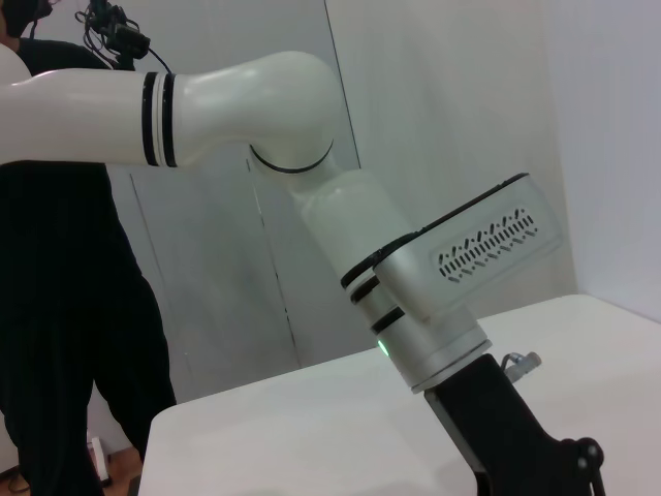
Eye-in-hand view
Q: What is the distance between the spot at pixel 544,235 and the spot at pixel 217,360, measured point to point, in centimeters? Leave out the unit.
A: 173.7
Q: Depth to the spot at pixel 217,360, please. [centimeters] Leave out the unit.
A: 198.3
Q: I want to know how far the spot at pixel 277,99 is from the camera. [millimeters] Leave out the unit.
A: 381
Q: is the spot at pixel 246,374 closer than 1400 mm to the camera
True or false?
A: false
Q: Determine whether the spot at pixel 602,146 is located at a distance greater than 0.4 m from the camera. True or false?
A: true
